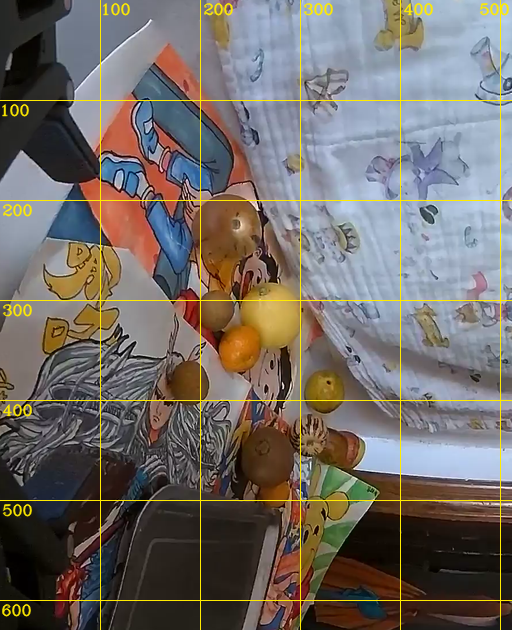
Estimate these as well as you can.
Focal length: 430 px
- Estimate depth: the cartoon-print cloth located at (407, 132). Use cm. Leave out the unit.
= 25.8
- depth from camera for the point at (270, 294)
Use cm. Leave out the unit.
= 35.8
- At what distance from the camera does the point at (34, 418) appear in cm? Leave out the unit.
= 17.2
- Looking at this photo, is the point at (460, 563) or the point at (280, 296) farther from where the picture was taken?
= point at (460, 563)
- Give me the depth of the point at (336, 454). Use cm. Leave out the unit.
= 61.8
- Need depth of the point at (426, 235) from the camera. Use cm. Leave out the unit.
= 32.4
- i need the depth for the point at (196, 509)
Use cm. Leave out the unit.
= 31.5
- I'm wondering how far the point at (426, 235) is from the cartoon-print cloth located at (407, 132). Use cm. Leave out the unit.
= 9.5
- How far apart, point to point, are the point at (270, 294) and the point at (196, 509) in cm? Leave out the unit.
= 18.8
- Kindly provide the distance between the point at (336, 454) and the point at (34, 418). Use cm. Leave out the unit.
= 52.7
